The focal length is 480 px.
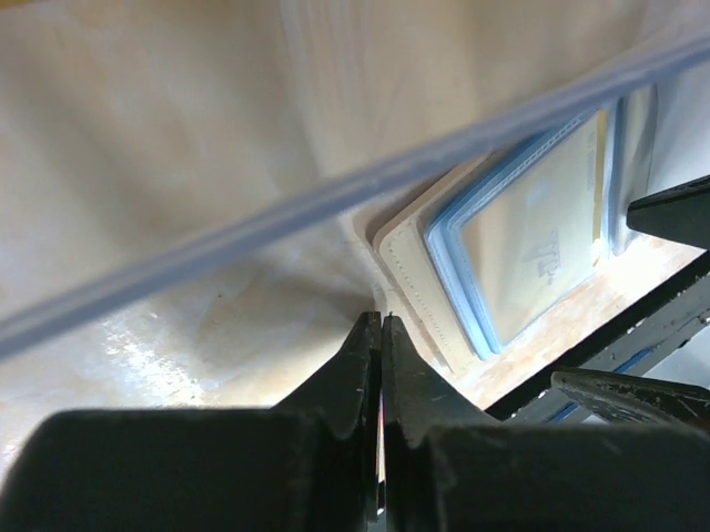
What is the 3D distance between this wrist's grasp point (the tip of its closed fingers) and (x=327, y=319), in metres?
0.018

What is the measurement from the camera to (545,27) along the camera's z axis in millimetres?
110

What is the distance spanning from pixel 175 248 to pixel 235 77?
0.037 metres

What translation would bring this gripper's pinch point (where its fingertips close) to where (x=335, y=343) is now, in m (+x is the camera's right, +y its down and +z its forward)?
(-0.014, 0.005, 0.002)

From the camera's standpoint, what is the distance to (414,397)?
0.268 ft

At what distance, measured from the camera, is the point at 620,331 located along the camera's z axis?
30.9 centimetres

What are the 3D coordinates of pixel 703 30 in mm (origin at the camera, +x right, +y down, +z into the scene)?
(107, -73, 140)

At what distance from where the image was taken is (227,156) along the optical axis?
0.093m

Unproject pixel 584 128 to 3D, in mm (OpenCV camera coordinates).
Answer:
(66, -39, 133)

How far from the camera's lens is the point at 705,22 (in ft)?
0.458

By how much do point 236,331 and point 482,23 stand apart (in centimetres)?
9.3

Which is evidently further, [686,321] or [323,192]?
[686,321]

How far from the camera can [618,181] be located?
0.160 metres

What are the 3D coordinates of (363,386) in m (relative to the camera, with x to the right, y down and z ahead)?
(0.002, 0.022, 0.089)

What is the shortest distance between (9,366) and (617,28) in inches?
6.46

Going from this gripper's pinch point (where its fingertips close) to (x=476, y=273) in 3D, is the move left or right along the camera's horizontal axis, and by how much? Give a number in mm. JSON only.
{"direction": "right", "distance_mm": 30}

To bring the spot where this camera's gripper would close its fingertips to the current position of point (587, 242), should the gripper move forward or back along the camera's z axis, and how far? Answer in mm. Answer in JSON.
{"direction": "forward", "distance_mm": 26}

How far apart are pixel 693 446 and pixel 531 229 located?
0.125 m

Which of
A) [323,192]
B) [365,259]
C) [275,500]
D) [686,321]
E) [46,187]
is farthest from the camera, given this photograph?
[686,321]

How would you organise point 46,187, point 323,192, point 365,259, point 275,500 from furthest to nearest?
point 365,259 > point 323,192 > point 46,187 > point 275,500

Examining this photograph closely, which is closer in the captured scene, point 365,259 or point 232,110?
point 232,110

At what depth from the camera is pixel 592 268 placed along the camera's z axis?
0.637 ft

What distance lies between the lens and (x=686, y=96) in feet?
0.498

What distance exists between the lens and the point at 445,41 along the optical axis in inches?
3.91

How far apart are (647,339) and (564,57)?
0.986ft

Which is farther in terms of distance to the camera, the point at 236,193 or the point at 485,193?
the point at 485,193

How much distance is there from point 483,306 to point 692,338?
37.2 cm
